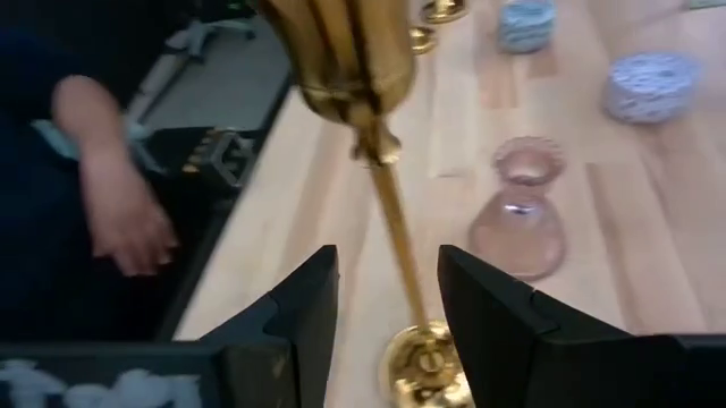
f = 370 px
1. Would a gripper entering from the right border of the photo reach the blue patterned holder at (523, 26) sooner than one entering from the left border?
Yes
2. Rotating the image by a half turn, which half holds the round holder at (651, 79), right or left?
Left
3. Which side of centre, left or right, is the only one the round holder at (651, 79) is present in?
Right
